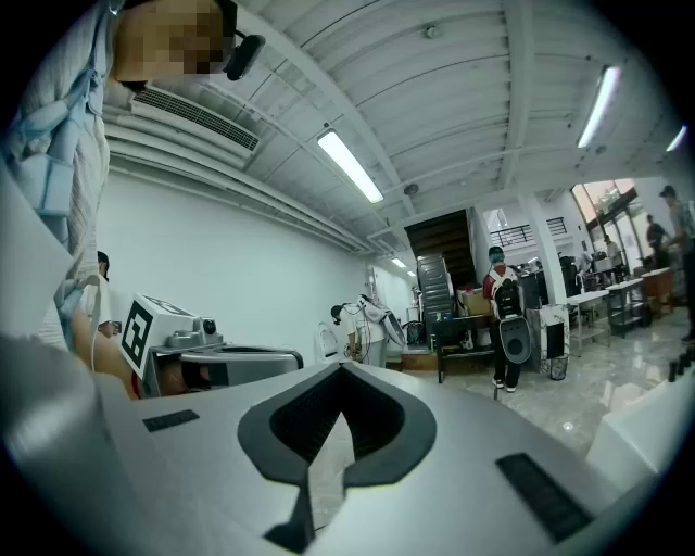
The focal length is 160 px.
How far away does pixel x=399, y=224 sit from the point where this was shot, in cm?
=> roughly 289.4 cm
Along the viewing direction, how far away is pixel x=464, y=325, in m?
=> roughly 1.809 m
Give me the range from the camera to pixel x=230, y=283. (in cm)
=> roughly 157.2 cm
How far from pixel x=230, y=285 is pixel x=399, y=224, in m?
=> roughly 2.861 m
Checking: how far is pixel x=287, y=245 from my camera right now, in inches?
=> roughly 93.0 in
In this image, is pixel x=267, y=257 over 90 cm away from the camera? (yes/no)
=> yes
